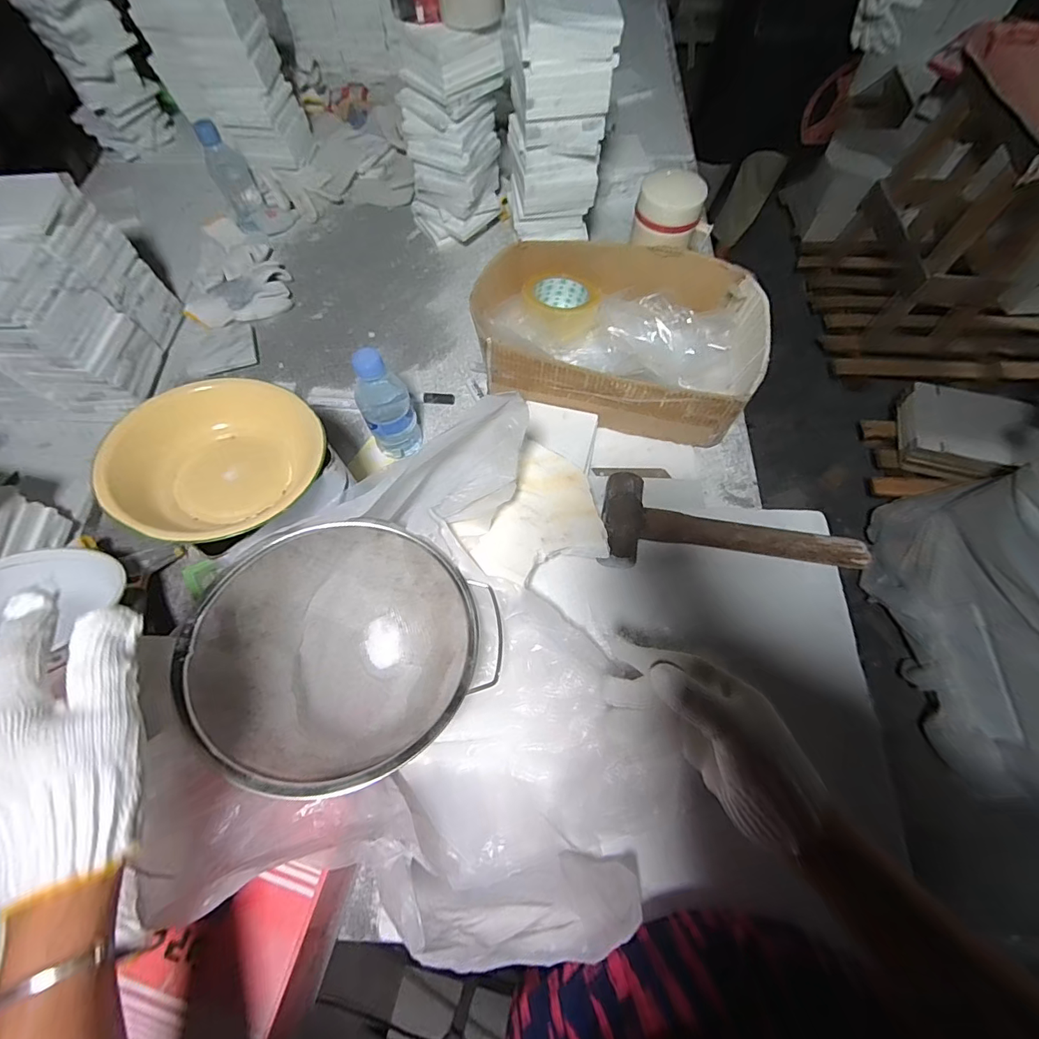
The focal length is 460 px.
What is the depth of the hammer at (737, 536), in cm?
51.0
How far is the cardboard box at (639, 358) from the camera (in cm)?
63.2
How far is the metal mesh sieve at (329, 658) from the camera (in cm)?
44.1
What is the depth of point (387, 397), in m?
0.55
